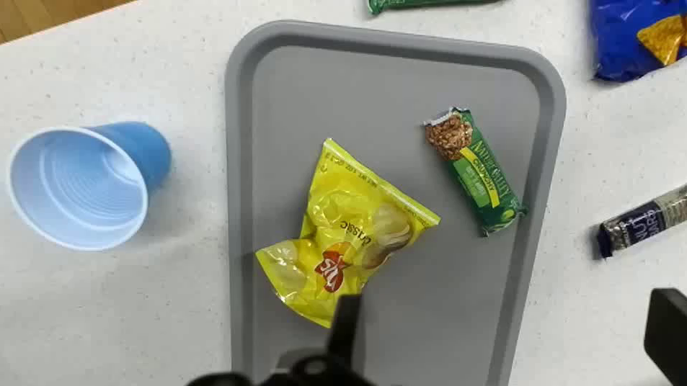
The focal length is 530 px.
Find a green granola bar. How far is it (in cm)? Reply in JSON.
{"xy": [451, 132], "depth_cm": 47.7}
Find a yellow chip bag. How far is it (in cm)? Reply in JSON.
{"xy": [365, 220], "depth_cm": 47.0}
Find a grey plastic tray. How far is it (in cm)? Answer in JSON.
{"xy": [342, 83], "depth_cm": 47.3}
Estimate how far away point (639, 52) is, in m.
0.443
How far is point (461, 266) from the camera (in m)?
0.552
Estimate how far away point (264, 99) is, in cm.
47.1
